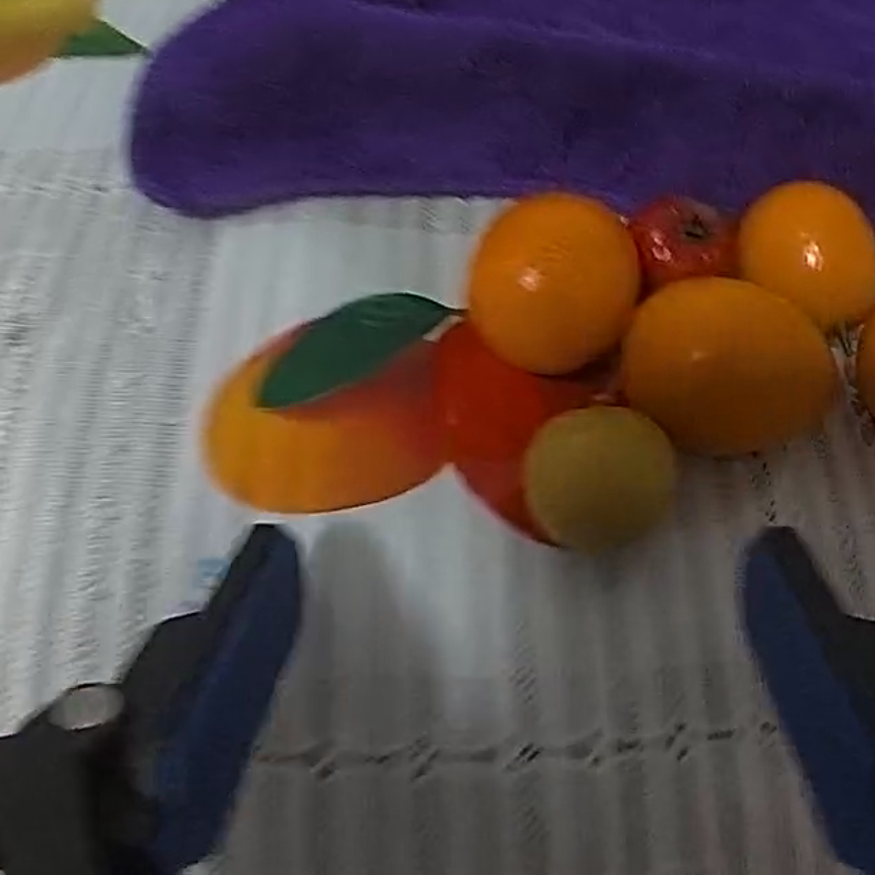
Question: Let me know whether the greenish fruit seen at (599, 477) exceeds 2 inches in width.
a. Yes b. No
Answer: b. No

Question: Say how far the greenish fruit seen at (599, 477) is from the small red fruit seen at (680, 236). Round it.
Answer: 2 inches

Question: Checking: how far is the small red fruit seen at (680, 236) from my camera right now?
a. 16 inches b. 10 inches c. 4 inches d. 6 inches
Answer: d. 6 inches

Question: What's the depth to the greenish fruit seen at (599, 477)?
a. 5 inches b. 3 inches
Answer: a. 5 inches

